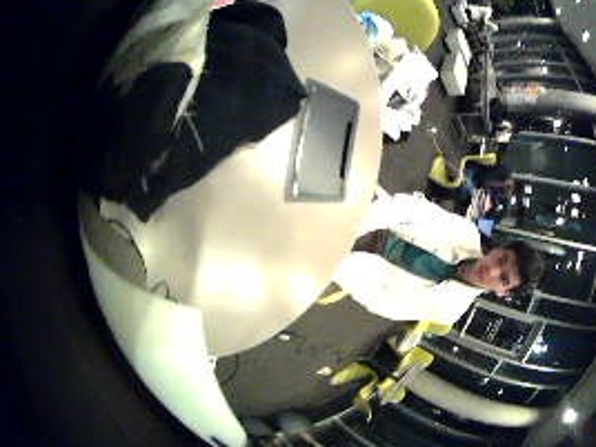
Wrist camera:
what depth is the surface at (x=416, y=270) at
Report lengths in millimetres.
536 millimetres
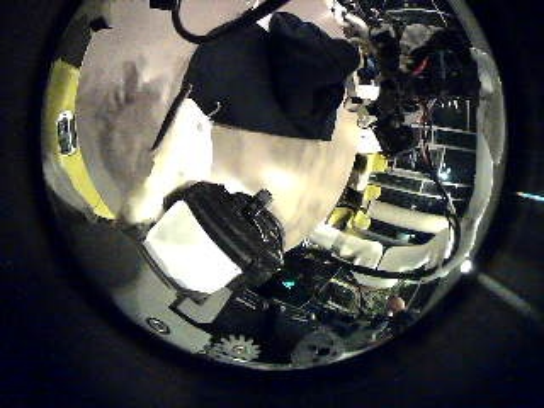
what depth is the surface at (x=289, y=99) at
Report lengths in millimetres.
212 millimetres
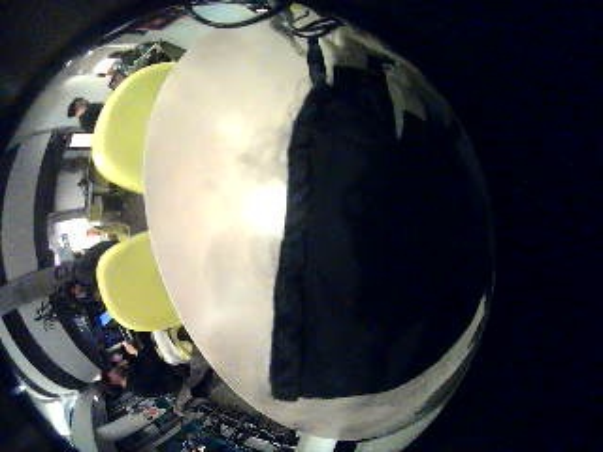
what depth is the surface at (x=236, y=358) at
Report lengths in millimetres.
113 millimetres
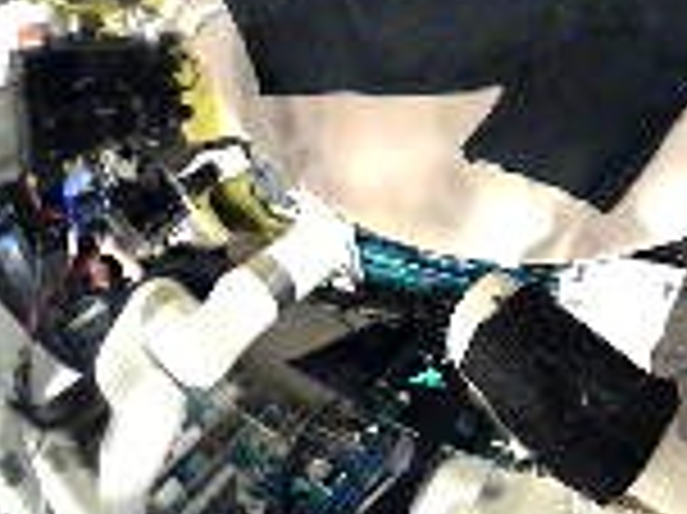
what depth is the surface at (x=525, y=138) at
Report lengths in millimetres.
244 millimetres
